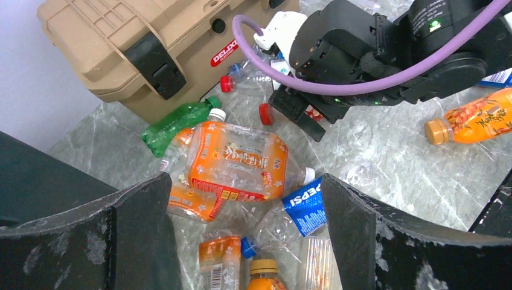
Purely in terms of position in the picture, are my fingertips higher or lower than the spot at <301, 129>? Lower.
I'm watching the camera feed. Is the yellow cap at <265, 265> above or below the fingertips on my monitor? Below.
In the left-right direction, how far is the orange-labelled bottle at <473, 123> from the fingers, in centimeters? 31.6 cm right.
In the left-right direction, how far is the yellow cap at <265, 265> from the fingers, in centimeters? 2.1 cm right.
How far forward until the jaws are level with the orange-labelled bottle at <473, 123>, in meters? 0.180 m.
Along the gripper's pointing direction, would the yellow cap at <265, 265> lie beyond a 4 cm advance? Nope.
